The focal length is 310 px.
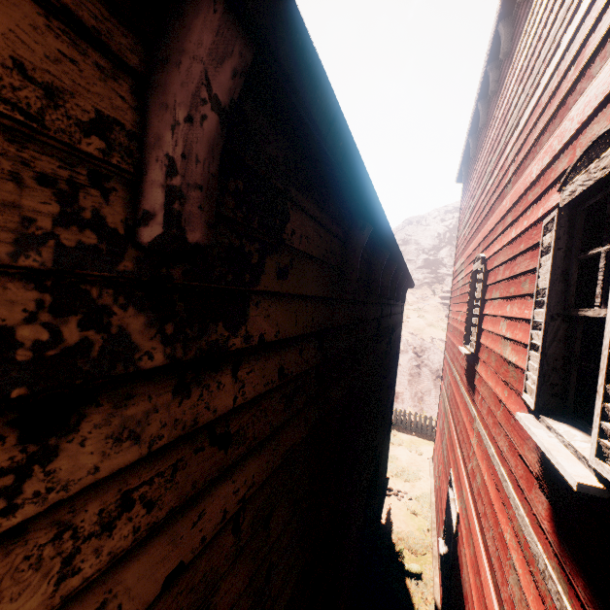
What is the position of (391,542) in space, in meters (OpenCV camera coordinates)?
(2.37, 6.46, 8.42)

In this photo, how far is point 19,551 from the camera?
537 millimetres

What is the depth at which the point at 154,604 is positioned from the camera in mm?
857

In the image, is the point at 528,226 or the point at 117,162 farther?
the point at 528,226

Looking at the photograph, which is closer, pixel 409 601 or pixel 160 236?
pixel 160 236

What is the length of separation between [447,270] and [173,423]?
41626 millimetres

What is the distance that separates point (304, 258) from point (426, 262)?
1641 inches

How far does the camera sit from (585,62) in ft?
6.70

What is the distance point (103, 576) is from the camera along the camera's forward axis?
0.70m

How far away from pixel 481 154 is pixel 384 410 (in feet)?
20.0

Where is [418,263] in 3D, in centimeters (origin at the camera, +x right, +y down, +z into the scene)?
(1467, -535, 4017)

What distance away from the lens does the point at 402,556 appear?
318 inches

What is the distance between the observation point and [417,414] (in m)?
16.1

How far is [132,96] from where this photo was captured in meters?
0.65

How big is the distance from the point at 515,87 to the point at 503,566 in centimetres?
543

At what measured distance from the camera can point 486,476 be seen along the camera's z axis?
346cm

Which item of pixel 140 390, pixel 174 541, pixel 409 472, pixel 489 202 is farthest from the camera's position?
pixel 409 472

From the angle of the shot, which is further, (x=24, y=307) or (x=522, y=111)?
(x=522, y=111)

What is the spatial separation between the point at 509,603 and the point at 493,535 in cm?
60

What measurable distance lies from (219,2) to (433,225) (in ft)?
166

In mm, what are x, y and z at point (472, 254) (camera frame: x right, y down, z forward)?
(3557, -1061, 6574)

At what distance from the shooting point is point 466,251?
7576 millimetres

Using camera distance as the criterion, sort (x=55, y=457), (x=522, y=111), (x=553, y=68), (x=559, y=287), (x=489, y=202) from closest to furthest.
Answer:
(x=55, y=457) → (x=559, y=287) → (x=553, y=68) → (x=522, y=111) → (x=489, y=202)
